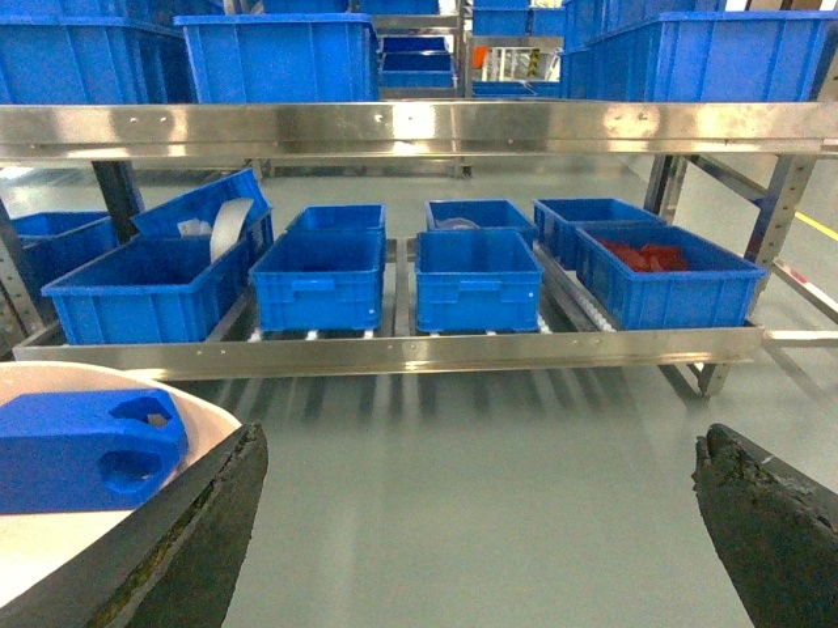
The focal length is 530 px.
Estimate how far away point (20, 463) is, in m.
0.228
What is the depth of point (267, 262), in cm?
142.1
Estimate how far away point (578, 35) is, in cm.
162.1
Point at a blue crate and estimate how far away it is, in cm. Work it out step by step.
Location: (464, 293)
Endpoints: (417, 280), (540, 280)
Size in pixels = 540 − 417 = 123 px
Actual size ≈ 30.4 cm
Distance = focal length × actual size / size in pixels = 530 × 30.4 / 123 = 131.0 cm
